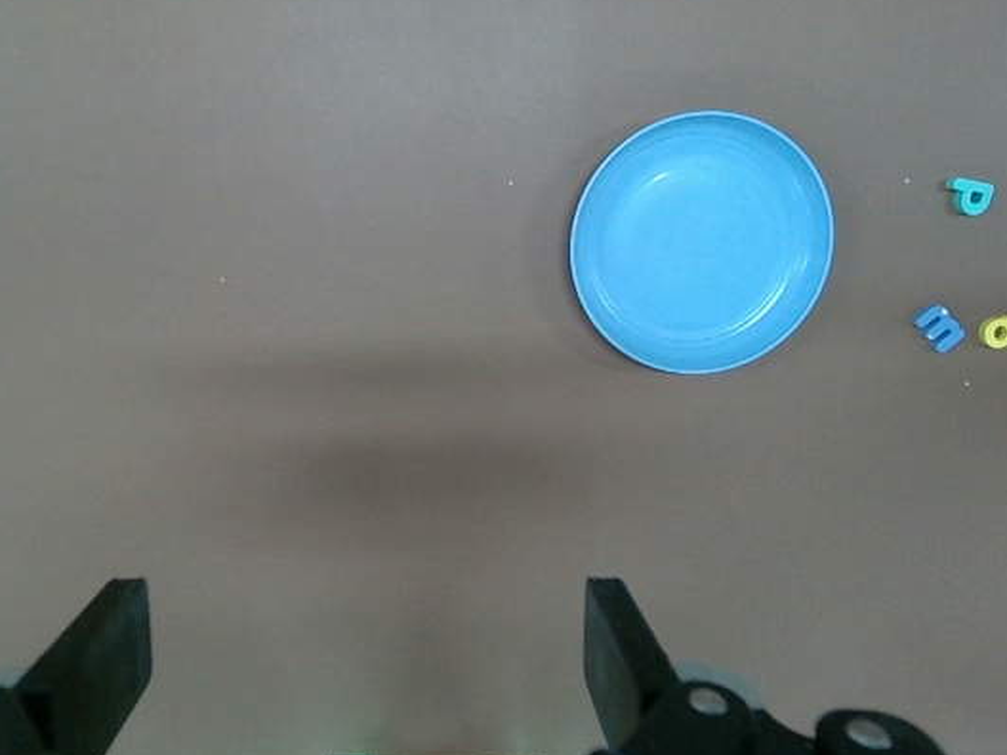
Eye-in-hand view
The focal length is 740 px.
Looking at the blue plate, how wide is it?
Edge to edge, the blue plate spans 19.6 cm.
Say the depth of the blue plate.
Measured from the camera, the blue plate is 56.7 cm away.
